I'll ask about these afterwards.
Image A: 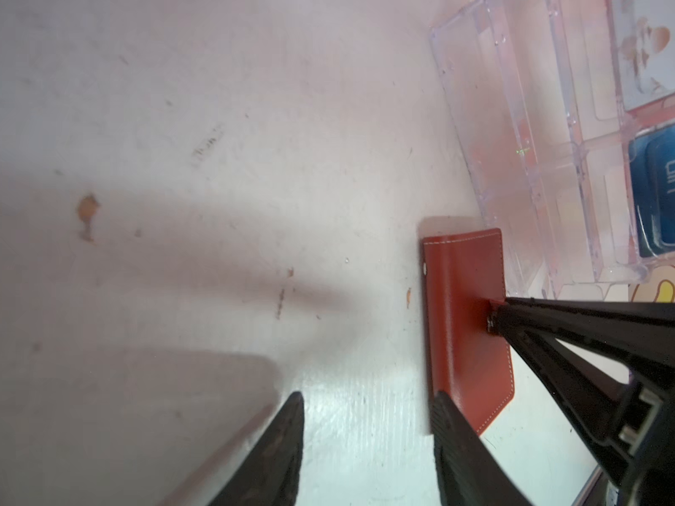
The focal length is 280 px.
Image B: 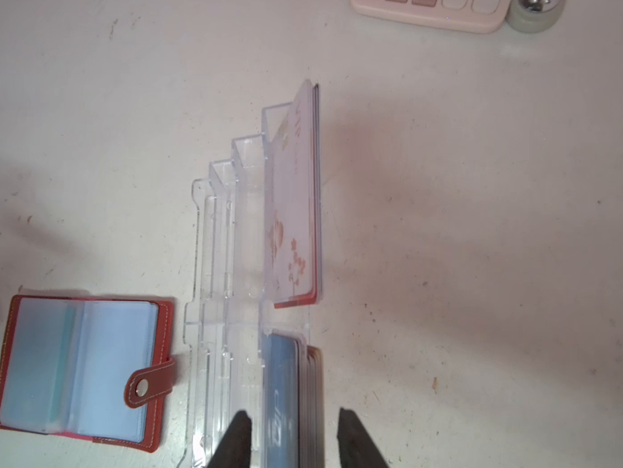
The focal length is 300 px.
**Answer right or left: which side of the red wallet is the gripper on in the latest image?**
right

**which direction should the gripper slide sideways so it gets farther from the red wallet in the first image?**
left

